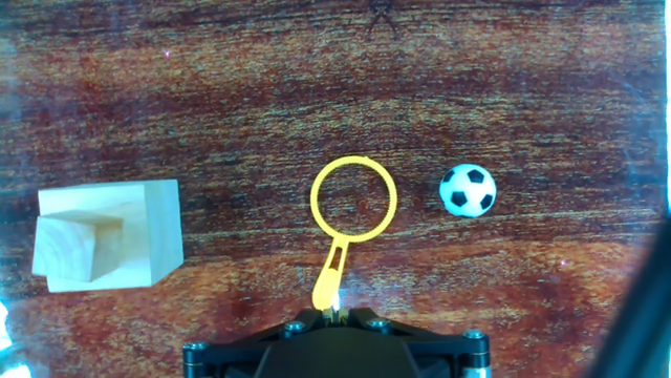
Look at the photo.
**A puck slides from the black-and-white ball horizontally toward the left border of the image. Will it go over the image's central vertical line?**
Yes

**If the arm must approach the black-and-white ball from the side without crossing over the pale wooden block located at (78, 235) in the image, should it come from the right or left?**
Right

